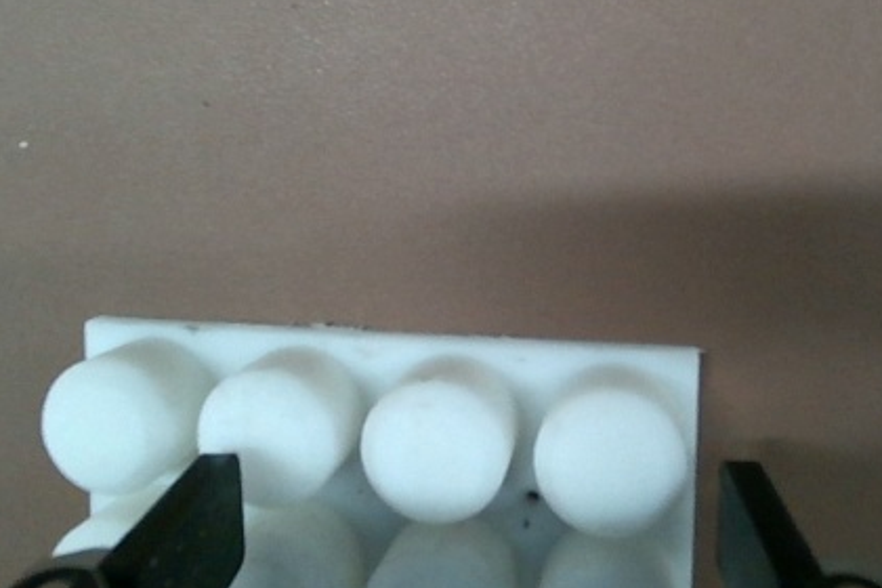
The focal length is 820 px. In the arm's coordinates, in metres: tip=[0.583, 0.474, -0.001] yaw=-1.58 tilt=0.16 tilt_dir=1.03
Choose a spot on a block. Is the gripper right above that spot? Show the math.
Block: at (473, 502)
Going straight down, the gripper lands at: (487, 475)
Gap right in the image ~ 0.001 m
Gap up in the image ~ 0.003 m
Image right, in the arm's axes = (cos(yaw), sin(yaw)) = (cos(-1.58), sin(-1.58)) = (-0.009, -1.000)
Image up, in the arm's axes = (-sin(yaw), cos(yaw)) = (1.000, -0.009)
Move = gap right * image right + gap up * image up = 0.001 * (-0.009, -1.000) + 0.003 * (1.000, -0.009) = (0.003, -0.001) m
Target = tip + move = (0.583, 0.474) + (0.003, -0.001) = (0.586, 0.473) m
Length of the move = sqrt(0.003**2 + (-0.001)**2) = 0.003 m
Lined up (within 0.02 m)? 0.003 < 0.02, so yes
